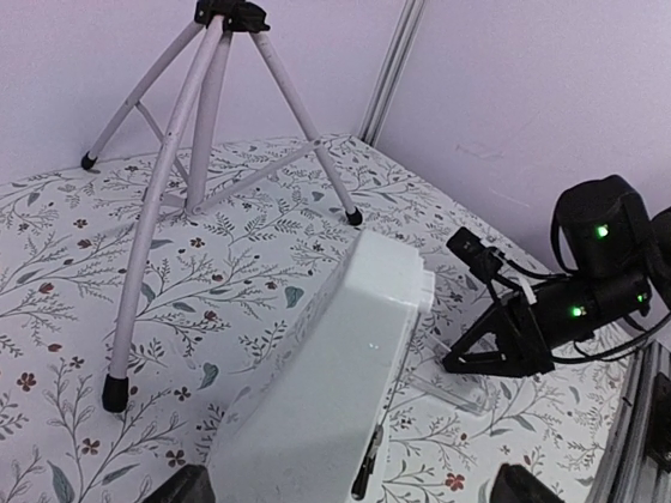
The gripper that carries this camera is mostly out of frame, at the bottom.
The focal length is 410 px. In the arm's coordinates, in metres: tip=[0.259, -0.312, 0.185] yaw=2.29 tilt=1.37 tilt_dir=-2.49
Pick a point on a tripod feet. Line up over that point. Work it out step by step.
Tripod feet: pixel (116, 388)
Going straight down, the gripper lands: below the image
Gap right in the image ≈ -0.123 m
Gap up in the image ≈ 0.107 m
Image right, in the arm's axes = (cos(yaw), sin(yaw)) = (cos(2.29), sin(2.29)) = (-0.659, 0.752)
Image up, in the arm's axes = (-sin(yaw), cos(yaw)) = (-0.752, -0.659)
Move = gap right × image right + gap up × image up = -0.123 × (-0.659, 0.752) + 0.107 × (-0.752, -0.659) = (0.001, -0.163) m
Target = tip + move = (0.259, -0.312) + (0.001, -0.163) = (0.260, -0.475) m
Length of the move = √(0.001² + (-0.163)²) = 0.163 m
Lined up to begin with (within 0.02 m)? 0.163 ≥ 0.02, so no
